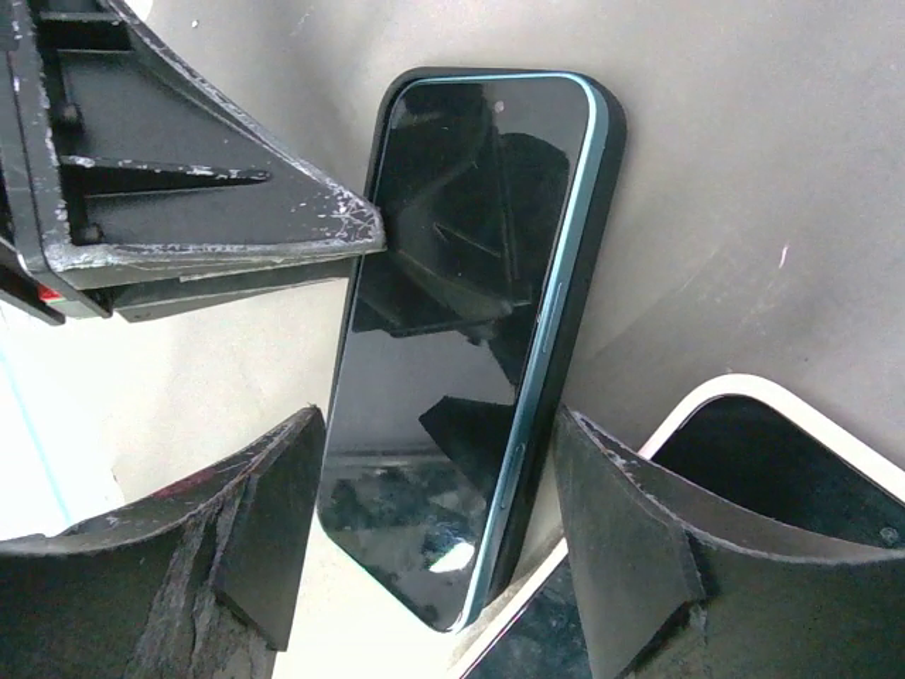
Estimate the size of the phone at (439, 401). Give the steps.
True size: about 15.1 cm
Opposite edges: (396, 594), (514, 72)
Size in pixels = sqrt((514 - 396)^2 + (594 - 72)^2) = 535 px
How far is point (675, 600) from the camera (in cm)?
7.1
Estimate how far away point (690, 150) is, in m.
0.129
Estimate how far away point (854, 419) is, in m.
0.115
